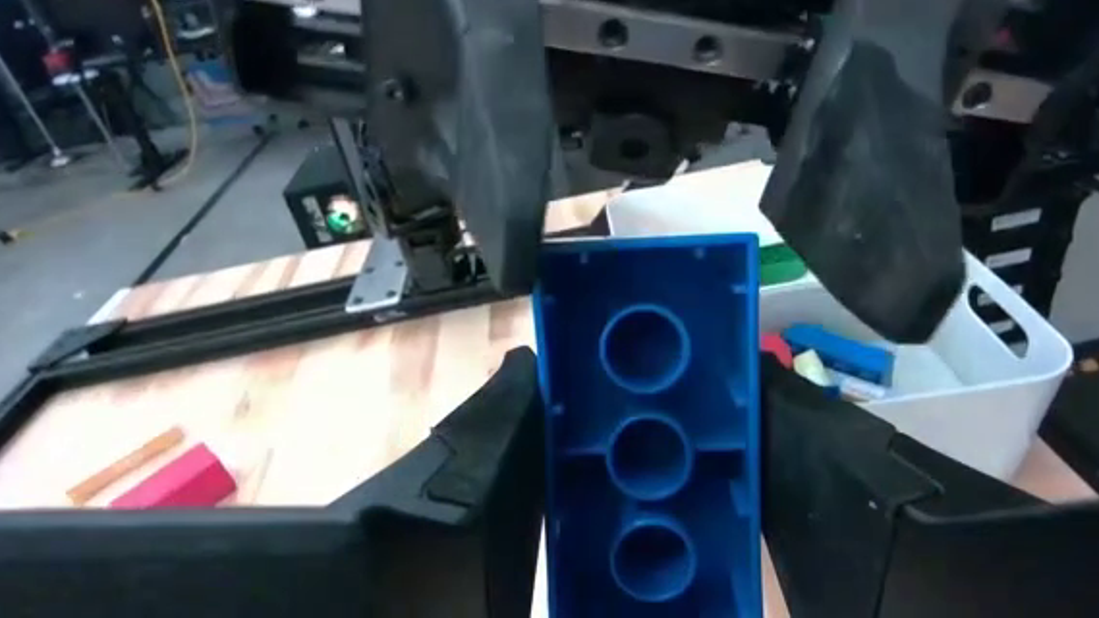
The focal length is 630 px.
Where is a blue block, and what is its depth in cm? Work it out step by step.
Location: (852, 358)
Edge pixels: (783, 332), (890, 370)
Apparent span = √((890 - 783)² + (370 - 332)²) = 114 px
Physical span ≈ 6.6 cm
Depth = focal length × physical span / apparent span = 630 × 6.6 / 114 = 36.5 cm
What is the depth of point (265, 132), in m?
4.262
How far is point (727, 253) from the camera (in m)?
0.087
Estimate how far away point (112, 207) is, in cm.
365.4
